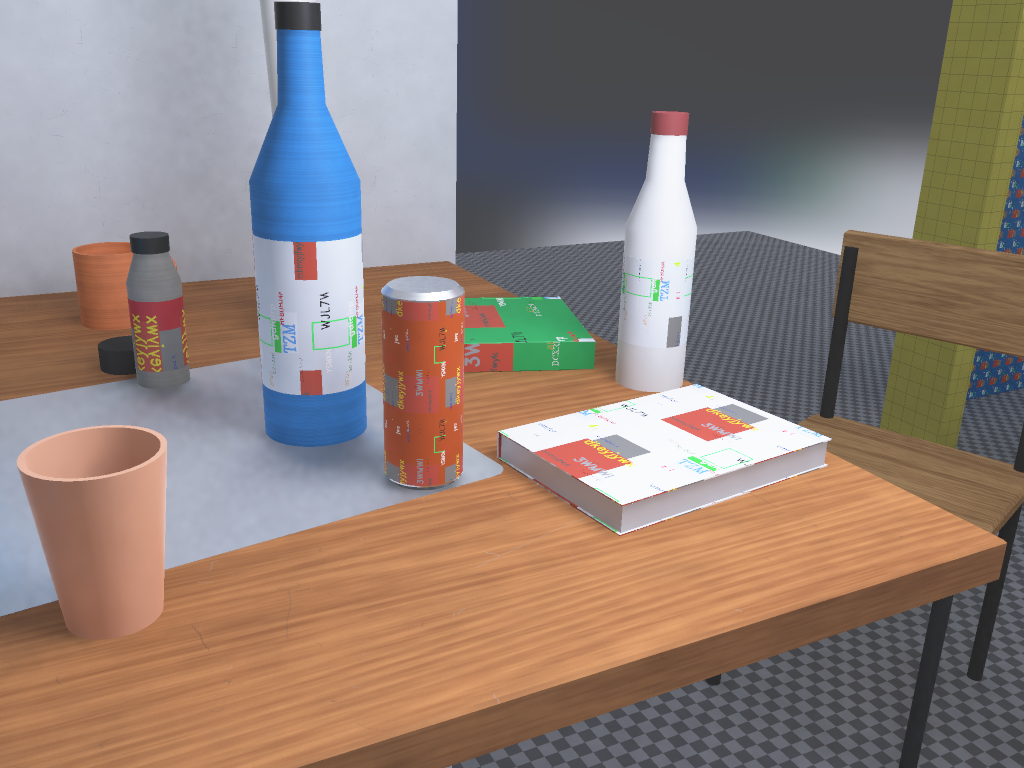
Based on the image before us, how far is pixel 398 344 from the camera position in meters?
0.589

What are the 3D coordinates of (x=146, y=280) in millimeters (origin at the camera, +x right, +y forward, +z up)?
(-294, 760, 83)

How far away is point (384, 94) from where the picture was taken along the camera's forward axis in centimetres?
117.5

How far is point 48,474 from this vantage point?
0.464 m

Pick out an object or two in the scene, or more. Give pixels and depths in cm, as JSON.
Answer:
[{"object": "can", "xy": [423, 381], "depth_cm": 59.3}, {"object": "box", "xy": [524, 336], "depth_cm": 86.4}]

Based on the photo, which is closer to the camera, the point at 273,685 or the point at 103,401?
the point at 273,685

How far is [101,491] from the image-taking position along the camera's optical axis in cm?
42.7

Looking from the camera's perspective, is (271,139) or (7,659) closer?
(7,659)

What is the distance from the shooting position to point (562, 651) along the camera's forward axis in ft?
1.515

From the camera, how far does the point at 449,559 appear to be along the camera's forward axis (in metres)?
0.541

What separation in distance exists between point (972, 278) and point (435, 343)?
1.461 meters

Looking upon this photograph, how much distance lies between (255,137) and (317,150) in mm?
540

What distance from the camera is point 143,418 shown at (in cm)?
72.7

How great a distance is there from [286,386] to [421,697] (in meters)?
0.306

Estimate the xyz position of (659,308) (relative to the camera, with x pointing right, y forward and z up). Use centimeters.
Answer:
(12.4, 79.0, 6.3)

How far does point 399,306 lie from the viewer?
580 millimetres

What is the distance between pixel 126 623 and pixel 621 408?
1.265 ft

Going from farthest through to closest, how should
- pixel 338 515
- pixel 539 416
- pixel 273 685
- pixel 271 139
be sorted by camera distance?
1. pixel 539 416
2. pixel 271 139
3. pixel 338 515
4. pixel 273 685
